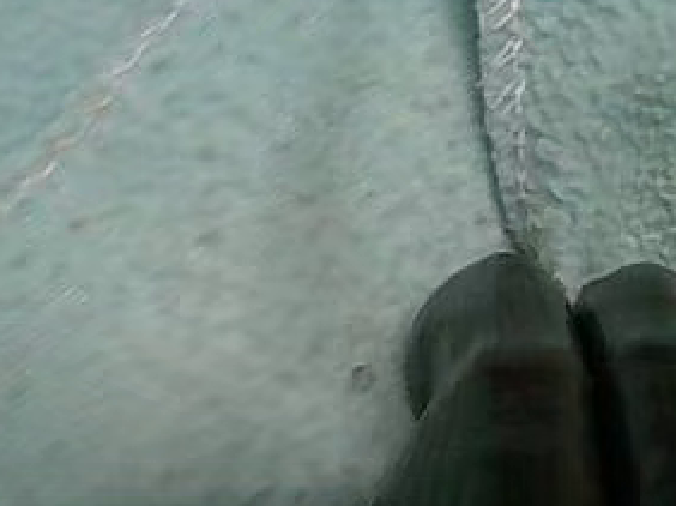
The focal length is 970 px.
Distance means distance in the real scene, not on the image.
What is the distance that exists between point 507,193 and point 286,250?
0.074 feet

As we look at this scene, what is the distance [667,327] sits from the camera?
0.075 meters

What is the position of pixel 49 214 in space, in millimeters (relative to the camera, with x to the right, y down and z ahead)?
(-26, -3, 94)

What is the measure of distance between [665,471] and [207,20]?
0.064m

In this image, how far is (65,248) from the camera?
0.092 meters

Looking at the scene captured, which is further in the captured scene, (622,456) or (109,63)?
(109,63)

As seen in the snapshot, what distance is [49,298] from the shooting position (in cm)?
9.0

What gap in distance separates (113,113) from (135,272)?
17 millimetres

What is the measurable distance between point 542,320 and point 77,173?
0.046 m

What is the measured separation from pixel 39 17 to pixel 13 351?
33mm

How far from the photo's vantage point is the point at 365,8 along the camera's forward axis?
102 mm

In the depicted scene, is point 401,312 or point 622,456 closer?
point 622,456

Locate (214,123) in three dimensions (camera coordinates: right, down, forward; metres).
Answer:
(-0.012, -0.013, 0.099)

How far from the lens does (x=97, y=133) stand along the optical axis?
0.097 metres

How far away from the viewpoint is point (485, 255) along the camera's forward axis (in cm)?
9.6

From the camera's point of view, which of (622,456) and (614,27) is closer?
(622,456)

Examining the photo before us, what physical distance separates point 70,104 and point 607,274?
2.12 inches

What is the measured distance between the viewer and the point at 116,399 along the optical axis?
8.6 centimetres

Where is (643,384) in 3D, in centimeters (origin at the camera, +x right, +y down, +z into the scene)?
(2.2, 1.0, 6.9)

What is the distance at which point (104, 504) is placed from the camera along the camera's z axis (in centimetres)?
8.4

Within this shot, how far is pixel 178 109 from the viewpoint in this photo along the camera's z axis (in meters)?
0.099
